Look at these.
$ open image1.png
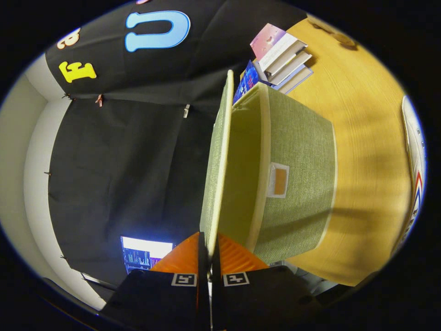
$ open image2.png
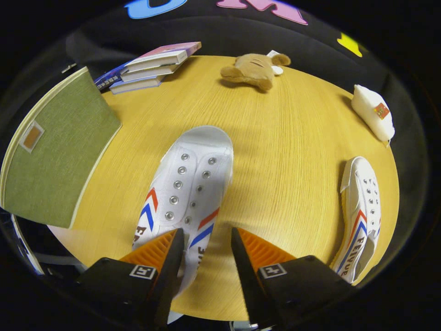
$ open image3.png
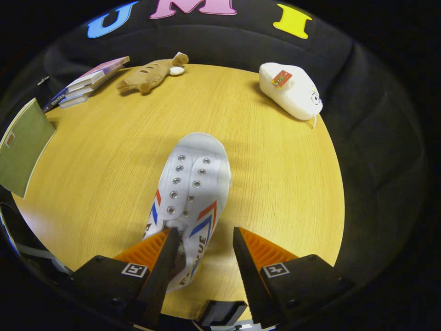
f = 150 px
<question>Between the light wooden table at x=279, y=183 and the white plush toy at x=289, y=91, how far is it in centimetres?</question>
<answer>Around 22.5 cm</answer>
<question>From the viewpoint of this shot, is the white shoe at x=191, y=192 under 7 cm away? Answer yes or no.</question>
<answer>No</answer>
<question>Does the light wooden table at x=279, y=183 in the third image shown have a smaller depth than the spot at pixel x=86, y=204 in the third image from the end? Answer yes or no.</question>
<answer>Yes</answer>
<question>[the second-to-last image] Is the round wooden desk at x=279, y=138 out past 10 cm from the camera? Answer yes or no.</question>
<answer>Yes</answer>
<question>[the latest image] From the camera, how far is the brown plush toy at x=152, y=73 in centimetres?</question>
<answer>Around 30.9 cm</answer>
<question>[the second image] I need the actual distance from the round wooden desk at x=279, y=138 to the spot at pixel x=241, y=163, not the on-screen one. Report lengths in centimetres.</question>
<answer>Around 8.6 cm</answer>
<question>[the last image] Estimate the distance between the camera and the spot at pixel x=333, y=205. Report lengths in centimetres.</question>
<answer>Around 21.5 cm</answer>
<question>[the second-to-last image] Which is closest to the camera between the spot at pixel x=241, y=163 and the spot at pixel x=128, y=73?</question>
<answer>The spot at pixel x=241, y=163</answer>
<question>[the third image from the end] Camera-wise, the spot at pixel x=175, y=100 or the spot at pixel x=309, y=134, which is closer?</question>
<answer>The spot at pixel x=309, y=134</answer>
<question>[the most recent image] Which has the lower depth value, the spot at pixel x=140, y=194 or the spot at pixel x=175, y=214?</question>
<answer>The spot at pixel x=175, y=214</answer>
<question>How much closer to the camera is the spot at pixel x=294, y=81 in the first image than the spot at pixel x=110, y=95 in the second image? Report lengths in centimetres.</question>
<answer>5.5 cm</answer>
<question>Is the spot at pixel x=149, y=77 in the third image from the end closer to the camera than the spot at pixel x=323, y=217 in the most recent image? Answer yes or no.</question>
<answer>No</answer>
